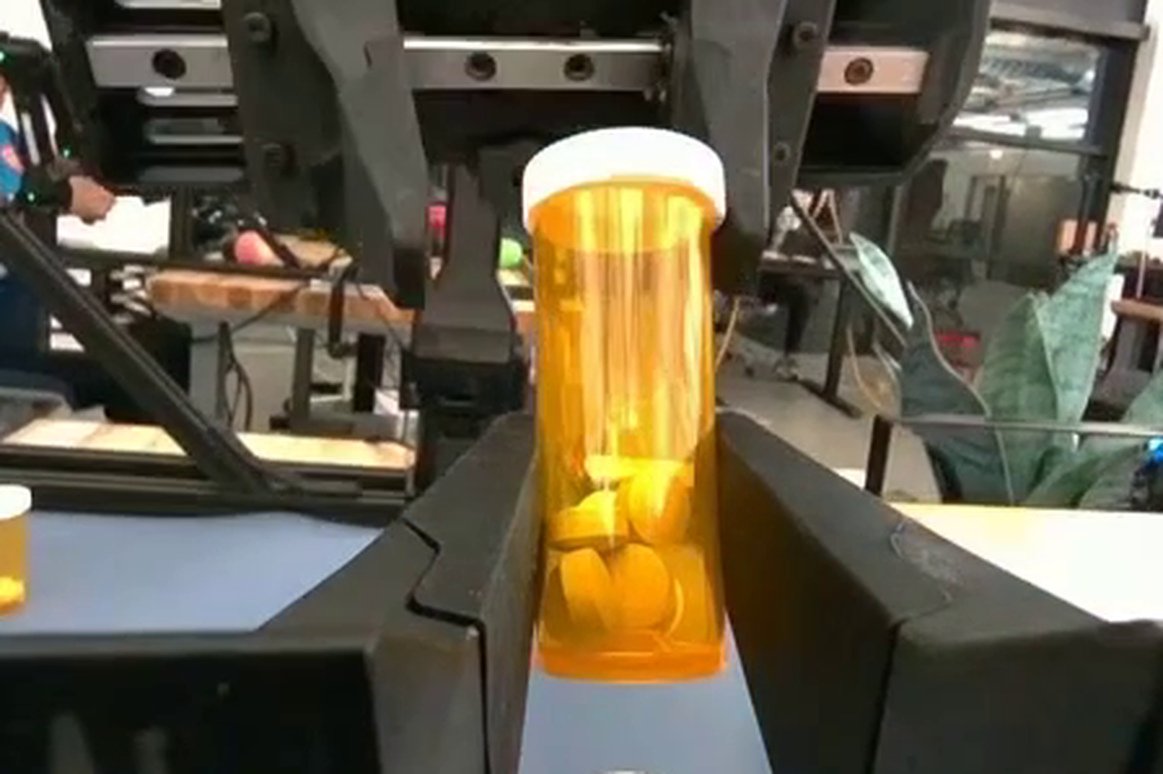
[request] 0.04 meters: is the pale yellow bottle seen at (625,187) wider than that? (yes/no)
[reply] No
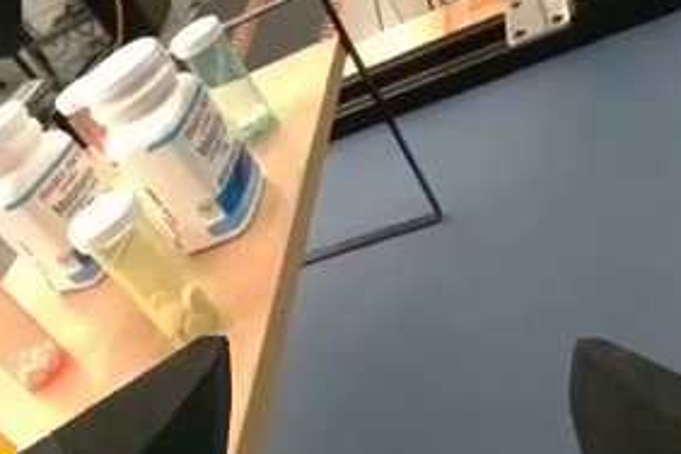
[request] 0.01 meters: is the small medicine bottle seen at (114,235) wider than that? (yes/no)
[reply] Yes
